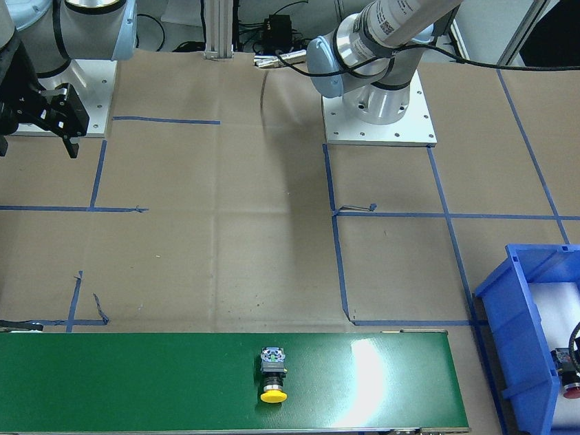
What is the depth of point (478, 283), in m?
0.909
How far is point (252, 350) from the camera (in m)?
0.762
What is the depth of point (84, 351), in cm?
74.6
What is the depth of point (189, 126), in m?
1.085
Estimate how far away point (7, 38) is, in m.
0.458
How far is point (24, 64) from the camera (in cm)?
49.0
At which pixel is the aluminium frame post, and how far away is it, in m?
(219, 14), 1.088 m
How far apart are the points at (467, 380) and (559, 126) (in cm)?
71.3
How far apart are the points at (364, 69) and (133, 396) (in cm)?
68.5
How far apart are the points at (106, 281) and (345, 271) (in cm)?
45.0
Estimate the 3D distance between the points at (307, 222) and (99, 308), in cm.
43.3
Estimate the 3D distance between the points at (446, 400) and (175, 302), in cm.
48.0
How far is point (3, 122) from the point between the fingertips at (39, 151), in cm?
17.2
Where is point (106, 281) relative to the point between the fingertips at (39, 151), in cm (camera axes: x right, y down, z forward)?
0.5, 18.5, 26.6
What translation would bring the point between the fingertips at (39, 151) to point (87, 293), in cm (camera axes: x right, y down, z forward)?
-2.4, 20.5, 25.0
